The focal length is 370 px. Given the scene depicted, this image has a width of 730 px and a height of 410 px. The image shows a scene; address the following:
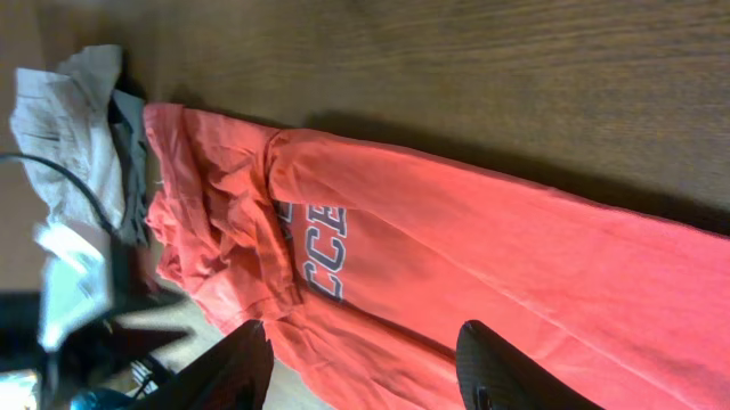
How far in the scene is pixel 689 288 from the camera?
174mm

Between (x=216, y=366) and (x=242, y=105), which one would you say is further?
(x=242, y=105)

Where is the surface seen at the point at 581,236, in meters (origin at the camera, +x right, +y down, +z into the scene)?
(0.115, 0.017, 0.193)

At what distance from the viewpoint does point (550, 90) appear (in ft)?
0.67

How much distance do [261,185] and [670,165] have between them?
1.016 feet

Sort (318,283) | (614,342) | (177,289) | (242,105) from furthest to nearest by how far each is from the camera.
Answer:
(177,289)
(242,105)
(318,283)
(614,342)

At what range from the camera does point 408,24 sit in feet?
0.83

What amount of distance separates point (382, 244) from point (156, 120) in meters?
0.33

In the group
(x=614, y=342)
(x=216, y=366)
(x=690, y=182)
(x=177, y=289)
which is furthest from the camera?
(x=177, y=289)

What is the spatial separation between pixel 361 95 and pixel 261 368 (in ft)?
0.77

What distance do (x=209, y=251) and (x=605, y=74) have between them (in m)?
0.42

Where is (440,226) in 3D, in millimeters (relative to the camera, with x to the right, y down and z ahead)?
(51, 15, 241)

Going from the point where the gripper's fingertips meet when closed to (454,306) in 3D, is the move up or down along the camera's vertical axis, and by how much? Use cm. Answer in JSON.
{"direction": "down", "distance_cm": 3.9}

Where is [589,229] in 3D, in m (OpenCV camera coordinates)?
(0.118, 0.013, 0.190)

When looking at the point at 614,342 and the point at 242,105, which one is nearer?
the point at 614,342

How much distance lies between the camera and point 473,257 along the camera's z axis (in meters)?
0.23

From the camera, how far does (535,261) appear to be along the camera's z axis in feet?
0.69

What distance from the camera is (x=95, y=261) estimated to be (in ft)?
0.77

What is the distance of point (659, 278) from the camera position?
17.9 centimetres

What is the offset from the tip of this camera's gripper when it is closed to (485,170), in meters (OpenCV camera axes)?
(0.074, -0.055, 0.126)

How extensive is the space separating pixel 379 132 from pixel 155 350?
0.792ft

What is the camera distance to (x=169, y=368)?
0.66 m

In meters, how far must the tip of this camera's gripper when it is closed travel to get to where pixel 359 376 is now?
0.27

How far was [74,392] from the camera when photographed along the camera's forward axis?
24.8 centimetres

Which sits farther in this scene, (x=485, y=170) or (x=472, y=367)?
(x=485, y=170)

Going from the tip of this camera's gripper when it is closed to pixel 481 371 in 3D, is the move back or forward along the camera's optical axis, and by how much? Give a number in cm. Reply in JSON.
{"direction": "back", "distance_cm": 1.8}

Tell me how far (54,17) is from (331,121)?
0.80 m
